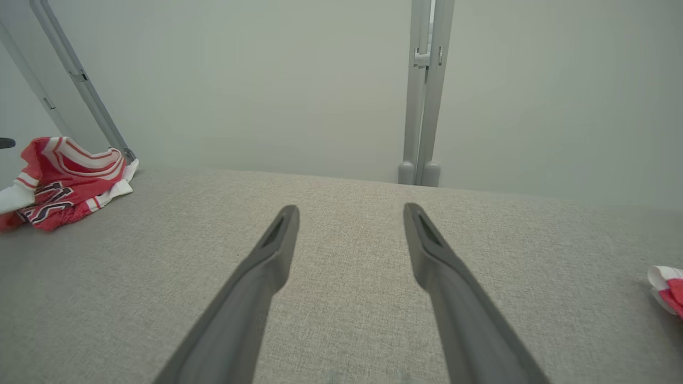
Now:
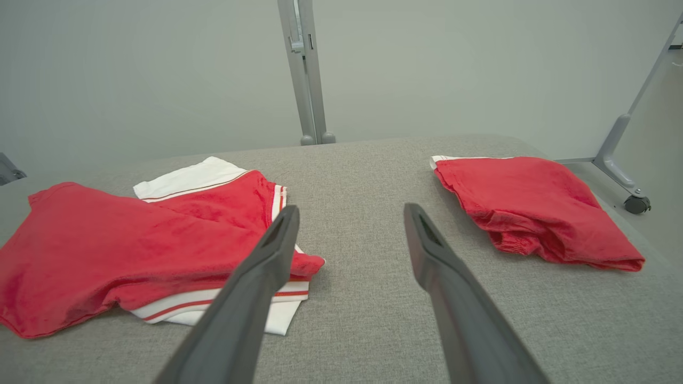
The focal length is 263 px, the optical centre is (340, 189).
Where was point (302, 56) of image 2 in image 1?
[425, 69]
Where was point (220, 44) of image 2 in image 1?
[334, 49]
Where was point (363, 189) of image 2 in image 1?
[532, 297]
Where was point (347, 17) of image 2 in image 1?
[494, 28]
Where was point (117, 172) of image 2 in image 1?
[207, 183]
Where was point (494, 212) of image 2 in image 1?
out of view
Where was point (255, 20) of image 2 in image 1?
[380, 24]
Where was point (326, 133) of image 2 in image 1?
[431, 162]
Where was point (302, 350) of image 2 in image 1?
out of view
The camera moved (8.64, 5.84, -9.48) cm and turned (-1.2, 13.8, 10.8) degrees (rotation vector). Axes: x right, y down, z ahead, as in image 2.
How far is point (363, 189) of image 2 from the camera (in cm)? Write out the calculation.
Match in image 1: (532, 297)
Lens distortion: small
With the camera's turn undone = (532, 297) rotated by (1.2, -13.8, -10.8) degrees = (461, 250)
Disparity in x = 461 - 363 = 98 px
Pixels from centre = 461 - 340 = 121 px
Depth = (focal length * move right - pixels from centre * move ahead) / disparity = (263 * 8.64 - 121 * (-9.48)) / 98 = (2272.32 - (-1147.08)) / 98 = 3419.4 / 98 = 34.9 cm
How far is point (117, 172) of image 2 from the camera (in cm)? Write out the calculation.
Match in image 1: (207, 183)
Lens distortion: small
With the camera's turn undone = (207, 183) rotated by (1.2, -13.8, -10.8) degrees = (116, 212)
Disparity in y = 212 - 172 = 40 px
Pixels from centre = 212 - 189 = 23 px
Depth = (focal length * move down - pixels from centre * move ahead) / disparity = (263 * 5.84 - 23 * (-9.48)) / 40 = (1535.92 - (-218.04)) / 40 = 1753.96 / 40 = 43.8 cm
